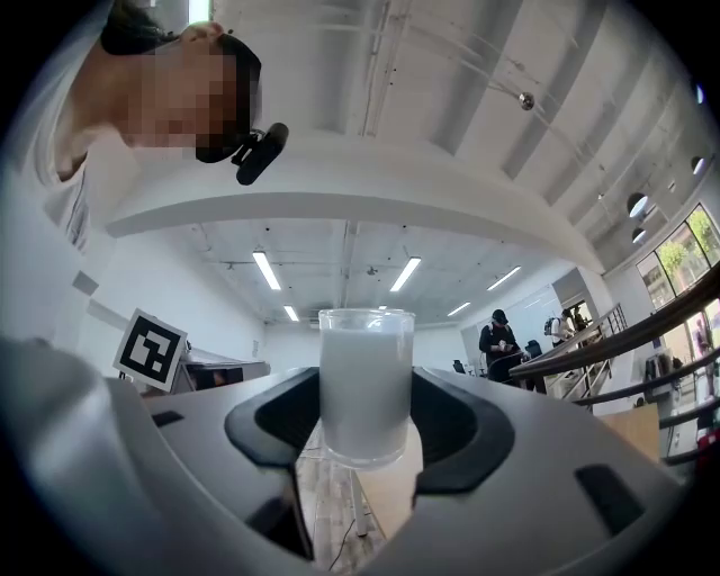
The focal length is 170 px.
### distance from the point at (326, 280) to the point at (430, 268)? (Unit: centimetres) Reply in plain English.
The estimated distance from the point at (430, 268) to the point at (326, 280) is 288.3cm.

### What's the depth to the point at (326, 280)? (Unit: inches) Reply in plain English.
The point at (326, 280) appears at a camera distance of 172.2in.

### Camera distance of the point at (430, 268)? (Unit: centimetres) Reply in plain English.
Relative to the camera, the point at (430, 268) sits at a depth of 465.3cm.

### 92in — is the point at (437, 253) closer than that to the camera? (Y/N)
N

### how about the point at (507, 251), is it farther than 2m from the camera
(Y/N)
Y

